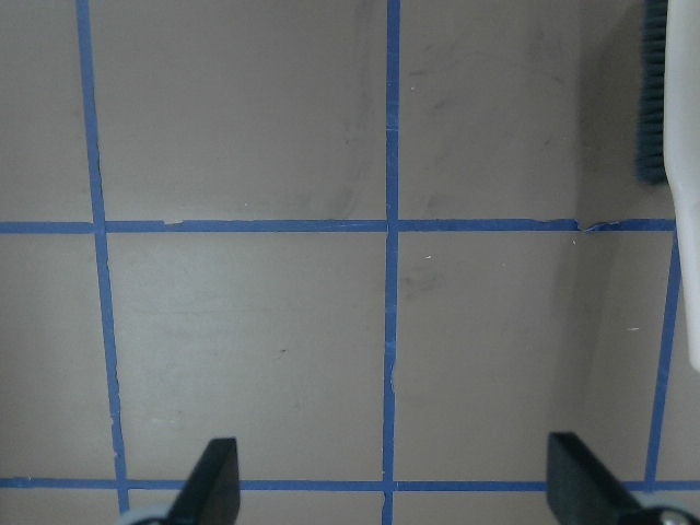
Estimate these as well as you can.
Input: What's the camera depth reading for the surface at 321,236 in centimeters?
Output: 42
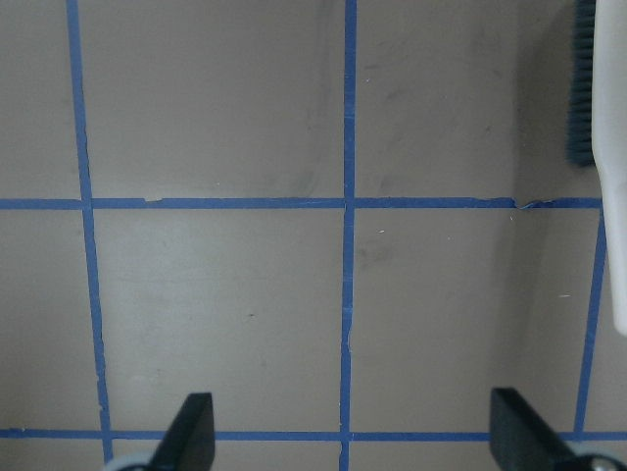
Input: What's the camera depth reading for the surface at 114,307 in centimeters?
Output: 44
